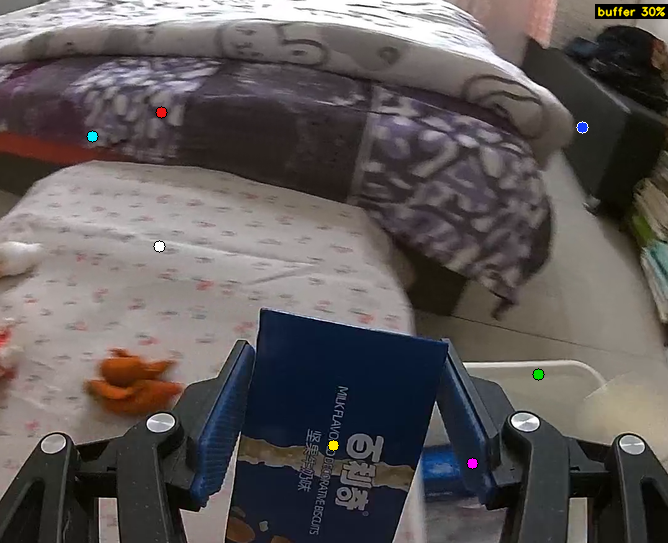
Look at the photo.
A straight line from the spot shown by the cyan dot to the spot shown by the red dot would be 17.4 cm long.
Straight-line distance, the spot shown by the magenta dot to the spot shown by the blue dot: 144.9 cm.
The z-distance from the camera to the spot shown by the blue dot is 109.7 cm.
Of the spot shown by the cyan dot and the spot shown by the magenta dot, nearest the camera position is the spot shown by the magenta dot.
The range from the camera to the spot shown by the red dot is 49.7 cm.
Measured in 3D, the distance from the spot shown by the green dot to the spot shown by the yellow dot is 30.6 cm.
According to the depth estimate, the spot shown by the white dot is 36.8 cm from the camera.
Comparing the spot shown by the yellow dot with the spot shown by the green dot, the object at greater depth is the spot shown by the green dot.
